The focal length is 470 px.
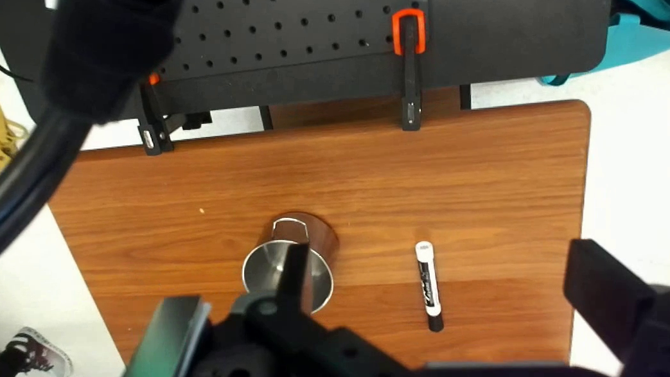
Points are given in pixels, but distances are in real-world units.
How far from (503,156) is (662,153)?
978mm

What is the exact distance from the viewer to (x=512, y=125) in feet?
1.467

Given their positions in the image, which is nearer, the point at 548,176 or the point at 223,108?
the point at 548,176

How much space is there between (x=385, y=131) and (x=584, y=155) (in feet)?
0.642

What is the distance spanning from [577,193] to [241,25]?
0.367 meters

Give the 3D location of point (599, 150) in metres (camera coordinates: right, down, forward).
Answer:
(0.686, -0.099, 1.194)

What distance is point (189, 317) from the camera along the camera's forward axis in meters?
0.107

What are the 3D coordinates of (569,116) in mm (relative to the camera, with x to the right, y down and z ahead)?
(221, -68, 435)

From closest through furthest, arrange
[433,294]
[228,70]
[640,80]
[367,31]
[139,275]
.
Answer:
[367,31] → [228,70] → [433,294] → [139,275] → [640,80]

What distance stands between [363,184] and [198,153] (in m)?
0.180

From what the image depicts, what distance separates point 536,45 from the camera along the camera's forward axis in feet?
1.381

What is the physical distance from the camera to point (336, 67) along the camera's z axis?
17.99 inches

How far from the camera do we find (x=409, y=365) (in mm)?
600

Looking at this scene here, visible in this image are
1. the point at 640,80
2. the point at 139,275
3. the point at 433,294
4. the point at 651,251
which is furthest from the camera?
the point at 651,251

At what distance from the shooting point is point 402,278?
543mm

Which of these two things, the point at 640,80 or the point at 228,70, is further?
the point at 640,80

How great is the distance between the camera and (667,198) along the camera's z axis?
121.8 cm

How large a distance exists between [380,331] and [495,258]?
17.3 cm

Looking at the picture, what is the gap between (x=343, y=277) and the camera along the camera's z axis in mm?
555

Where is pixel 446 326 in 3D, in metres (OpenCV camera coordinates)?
(0.136, 0.169, 0.564)

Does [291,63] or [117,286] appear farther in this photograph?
[117,286]

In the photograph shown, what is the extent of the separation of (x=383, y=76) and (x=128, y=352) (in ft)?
1.714

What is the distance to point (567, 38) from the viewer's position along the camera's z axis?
1.360 feet
